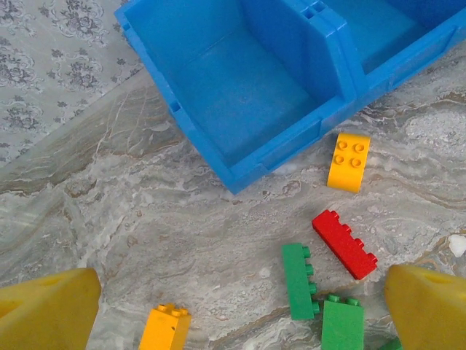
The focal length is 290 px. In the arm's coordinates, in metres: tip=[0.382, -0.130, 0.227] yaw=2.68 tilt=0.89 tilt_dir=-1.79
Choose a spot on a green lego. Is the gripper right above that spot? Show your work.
Green lego: at (303, 309)
Going straight down, the gripper lands at: (297, 292)
Offset right in the picture ≈ 0.004 m
Offset up in the picture ≈ -0.014 m
Picture right, in the arm's axes = (cos(yaw), sin(yaw)) = (cos(2.68), sin(2.68)) = (-0.895, 0.445)
Picture up, in the arm's axes = (-sin(yaw), cos(yaw)) = (-0.445, -0.895)
Move = offset right · picture right + offset up · picture up = 0.004 · (-0.895, 0.445) + (-0.014) · (-0.445, -0.895) = (0.003, 0.014) m
Goal = tip + move = (0.382, -0.130) + (0.003, 0.014) = (0.385, -0.116) m
Distance to move = √(0.003² + 0.014²) = 0.014 m
Lined up (within 0.02 m)? 0.014 < 0.02, so yes
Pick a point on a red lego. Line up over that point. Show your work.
Red lego: at (336, 233)
Going straight down, the gripper lands at: (297, 292)
Offset right in the picture ≈ 0.038 m
Offset up in the picture ≈ 0.049 m
Picture right, in the arm's axes = (cos(yaw), sin(yaw)) = (cos(2.68), sin(2.68)) = (-0.895, 0.445)
Picture up, in the arm's axes = (-sin(yaw), cos(yaw)) = (-0.445, -0.895)
Move = offset right · picture right + offset up · picture up = 0.038 · (-0.895, 0.445) + 0.049 · (-0.445, -0.895) = (-0.056, -0.027) m
Goal = tip + move = (0.382, -0.130) + (-0.056, -0.027) = (0.326, -0.157) m
Distance to move = √((-0.056)² + (-0.027)²) = 0.062 m
Lined up before moving (within 0.02 m)? 0.062 ≥ 0.02, so no
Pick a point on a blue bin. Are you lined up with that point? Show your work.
Blue bin: at (256, 76)
Going straight down, the gripper lands at: (297, 292)
Offset right in the picture ≈ -0.033 m
Offset up in the picture ≈ 0.262 m
Picture right, in the arm's axes = (cos(yaw), sin(yaw)) = (cos(2.68), sin(2.68)) = (-0.895, 0.445)
Picture up, in the arm's axes = (-sin(yaw), cos(yaw)) = (-0.445, -0.895)
Move = offset right · picture right + offset up · picture up = -0.033 · (-0.895, 0.445) + 0.262 · (-0.445, -0.895) = (-0.087, -0.249) m
Goal = tip + move = (0.382, -0.130) + (-0.087, -0.249) = (0.295, -0.379) m
Distance to move = √((-0.087)² + (-0.249)²) = 0.264 m
Lined up (within 0.02 m)? 0.264 ≥ 0.02, so no
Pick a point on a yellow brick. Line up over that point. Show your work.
Yellow brick: at (352, 149)
Going straight down, the gripper lands at: (297, 292)
Offset right in the picture ≈ 0.066 m
Offset up in the picture ≈ 0.135 m
Picture right, in the arm's axes = (cos(yaw), sin(yaw)) = (cos(2.68), sin(2.68)) = (-0.895, 0.445)
Picture up, in the arm's axes = (-sin(yaw), cos(yaw)) = (-0.445, -0.895)
Move = offset right · picture right + offset up · picture up = 0.066 · (-0.895, 0.445) + 0.135 · (-0.445, -0.895) = (-0.119, -0.091) m
Goal = tip + move = (0.382, -0.130) + (-0.119, -0.091) = (0.263, -0.221) m
Distance to move = √((-0.119)² + (-0.091)²) = 0.150 m
Lined up before moving (within 0.02 m)? 0.150 ≥ 0.02, so no
